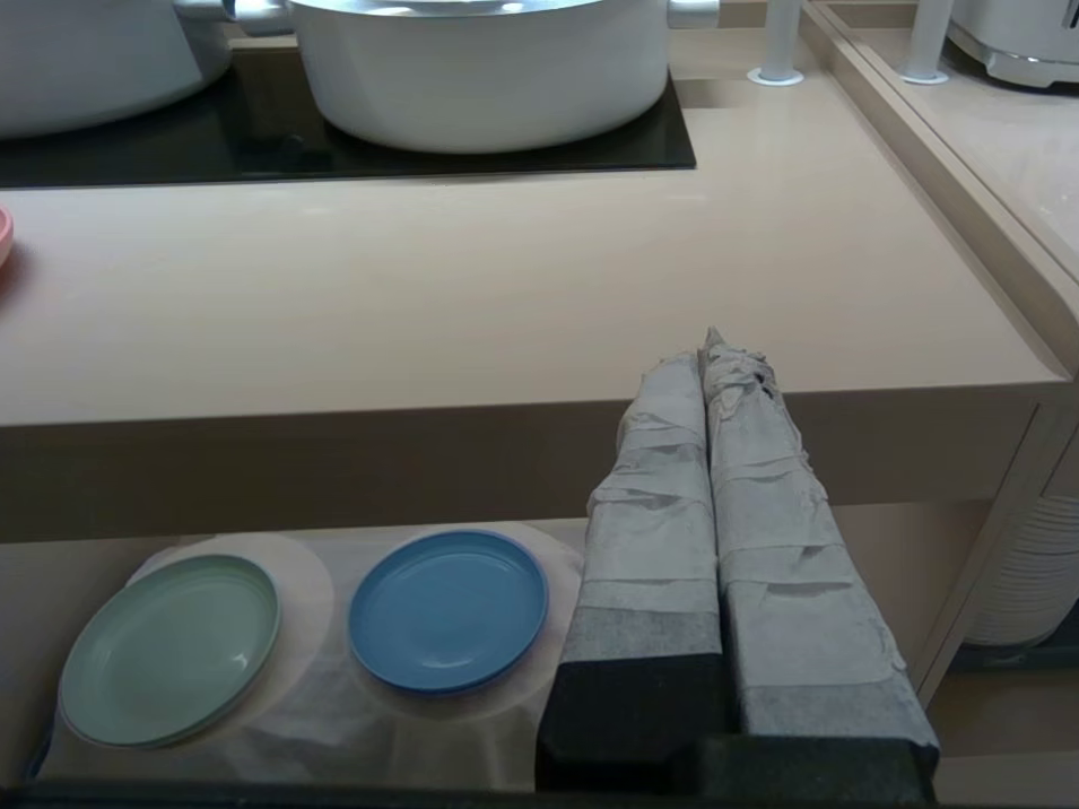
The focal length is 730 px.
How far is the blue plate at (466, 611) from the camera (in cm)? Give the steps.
Physical size ≈ 19.3 cm
Edges: (349, 611), (546, 611)
Apparent size = 546 - 349 = 197 px
Depth = focal length * physical size / apparent size = 730 * 19.3 / 197 = 71.5 cm
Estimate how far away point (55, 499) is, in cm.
37.4
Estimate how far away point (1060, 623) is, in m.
0.765
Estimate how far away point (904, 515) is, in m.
0.575
